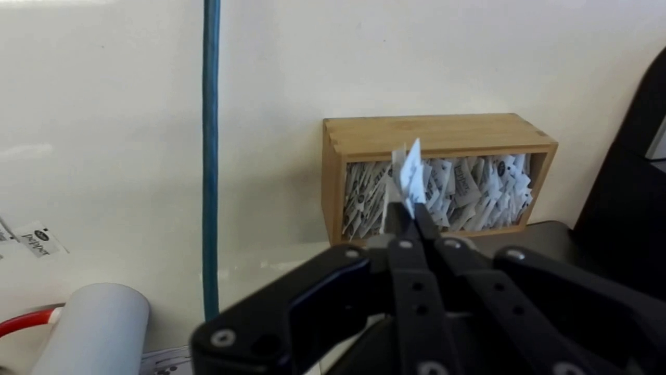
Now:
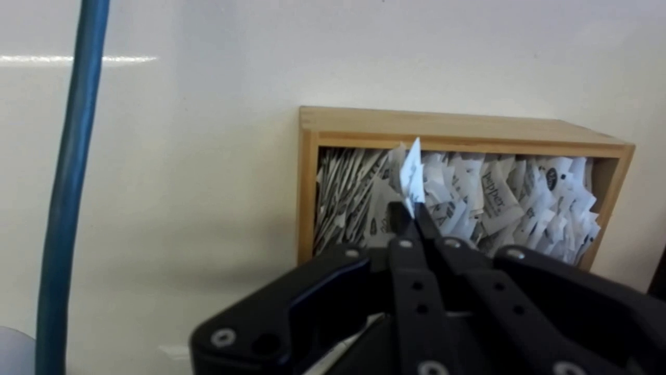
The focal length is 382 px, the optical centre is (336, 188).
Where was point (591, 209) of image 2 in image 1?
[527, 186]
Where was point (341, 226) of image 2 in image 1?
[361, 210]
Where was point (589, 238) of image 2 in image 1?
[525, 204]
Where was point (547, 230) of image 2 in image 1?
[497, 203]
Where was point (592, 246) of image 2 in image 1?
[528, 208]
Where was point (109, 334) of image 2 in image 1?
[187, 282]
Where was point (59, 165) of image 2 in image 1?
[205, 203]
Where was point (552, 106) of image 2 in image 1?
[508, 104]
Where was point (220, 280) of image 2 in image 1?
[266, 241]
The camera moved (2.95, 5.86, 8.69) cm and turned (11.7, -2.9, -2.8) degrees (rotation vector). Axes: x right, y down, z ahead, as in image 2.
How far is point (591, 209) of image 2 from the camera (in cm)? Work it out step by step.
In image 1: (527, 186)
Lens distortion: small
With the camera's turn undone = (527, 186) rotated by (-11.7, 2.9, 2.8) degrees = (555, 276)
Shift in y = 276 − 209 = 67 px
Pixels from centre = 276 − 188 = 88 px
Depth = (focal length × move down − pixels from centre × move ahead) ÷ shift = (382 × 5.86 − 88 × 8.69) ÷ 67 = (2238.52 − 764.72) ÷ 67 = 1473.8 ÷ 67 = 22.0 cm
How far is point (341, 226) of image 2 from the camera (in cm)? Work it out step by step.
In image 1: (361, 210)
Lens distortion: small
With the camera's turn undone = (361, 210) rotated by (-11.7, 2.9, 2.8) degrees = (379, 292)
Shift in y = 292 − 226 = 66 px
Pixels from centre = 292 − 188 = 104 px
Depth = (focal length × move down − pixels from centre × move ahead) ÷ shift = (382 × 5.86 − 104 × 8.69) ÷ 66 = (2238.52 − 903.76) ÷ 66 = 1334.76 ÷ 66 = 20.2 cm
